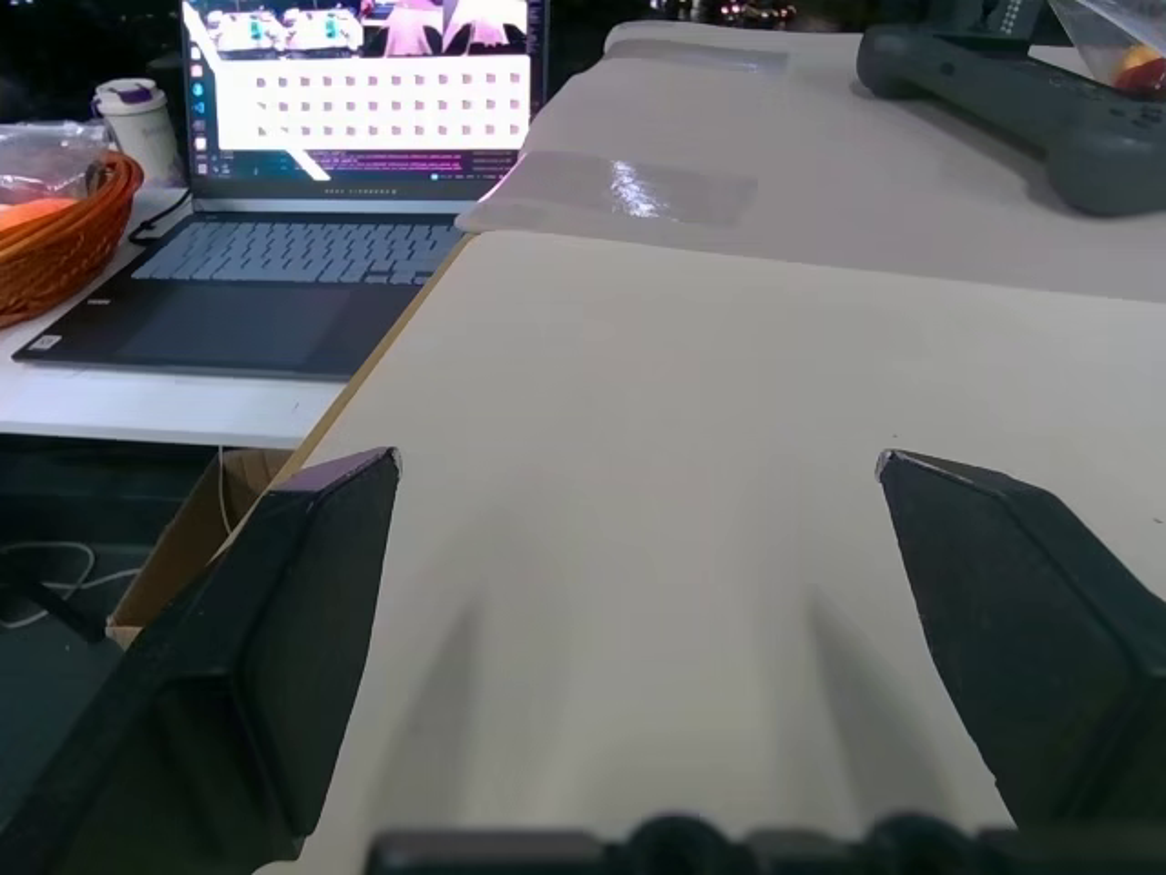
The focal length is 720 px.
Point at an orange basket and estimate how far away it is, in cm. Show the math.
Location: (50, 256)
Edge pixels: (47, 215), (94, 278)
Size in the image = √((94 − 47)² + (278 − 215)²) = 79 px
True size ≈ 5.3 cm
Distance = focal length × true size / size in the image = 720 × 5.3 / 79 = 48.3 cm
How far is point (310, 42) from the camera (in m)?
0.611
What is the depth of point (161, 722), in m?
0.057
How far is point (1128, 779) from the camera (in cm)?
6.3
